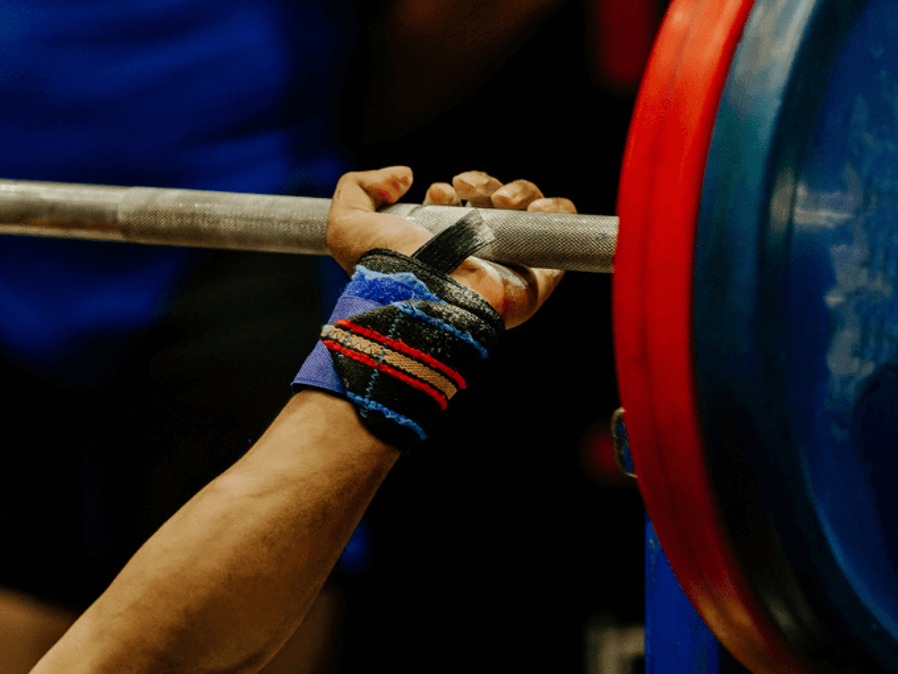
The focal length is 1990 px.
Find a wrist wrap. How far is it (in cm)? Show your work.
Pixel: (405, 337)
Edge pixels: (361, 422), (478, 213)
Span in pixels = sqrt((478 - 361)^2 + (422 - 213)^2) = 240 px
Actual span: about 11.4 cm
Distance = focal length * actual span / span in pixels = 1990 * 11.4 / 240 = 94.5 cm
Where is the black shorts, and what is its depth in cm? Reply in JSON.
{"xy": [57, 442], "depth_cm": 148.7}
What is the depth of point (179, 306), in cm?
142.6
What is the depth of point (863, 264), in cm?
83.0
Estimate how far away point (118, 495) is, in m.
1.456
